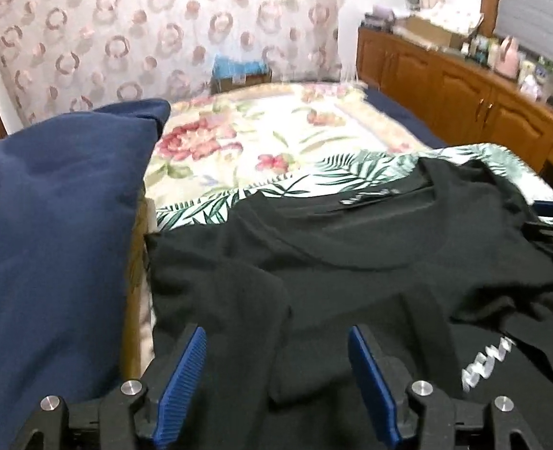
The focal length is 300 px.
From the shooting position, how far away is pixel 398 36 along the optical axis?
1.51 meters

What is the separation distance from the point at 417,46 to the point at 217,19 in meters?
1.21

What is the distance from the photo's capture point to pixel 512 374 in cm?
13.5

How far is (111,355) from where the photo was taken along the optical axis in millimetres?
103

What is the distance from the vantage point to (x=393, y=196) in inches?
10.03

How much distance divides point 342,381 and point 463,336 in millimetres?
94

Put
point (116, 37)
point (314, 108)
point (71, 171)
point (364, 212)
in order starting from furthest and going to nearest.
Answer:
1. point (116, 37)
2. point (314, 108)
3. point (364, 212)
4. point (71, 171)

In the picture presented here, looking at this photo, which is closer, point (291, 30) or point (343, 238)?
point (343, 238)

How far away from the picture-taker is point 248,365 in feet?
0.46

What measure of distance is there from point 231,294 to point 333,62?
85.99 inches

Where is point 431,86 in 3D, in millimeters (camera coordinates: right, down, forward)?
(880, -826, 1411)

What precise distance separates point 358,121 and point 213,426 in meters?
1.11

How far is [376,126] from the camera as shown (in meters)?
1.03

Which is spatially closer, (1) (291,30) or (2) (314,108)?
(2) (314,108)

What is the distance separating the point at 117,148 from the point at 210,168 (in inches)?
26.95

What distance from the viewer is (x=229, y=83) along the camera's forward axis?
1.67m

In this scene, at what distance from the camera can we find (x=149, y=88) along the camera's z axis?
1.66 meters

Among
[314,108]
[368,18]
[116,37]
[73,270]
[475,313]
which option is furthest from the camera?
[368,18]

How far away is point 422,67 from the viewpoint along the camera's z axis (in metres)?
1.43

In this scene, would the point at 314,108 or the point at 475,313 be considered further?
the point at 314,108

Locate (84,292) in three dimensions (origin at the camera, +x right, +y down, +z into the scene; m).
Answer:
(-0.079, 0.026, 0.102)

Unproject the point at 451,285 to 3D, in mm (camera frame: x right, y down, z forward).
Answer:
(128, 41, 186)

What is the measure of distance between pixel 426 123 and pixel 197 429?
1860 millimetres
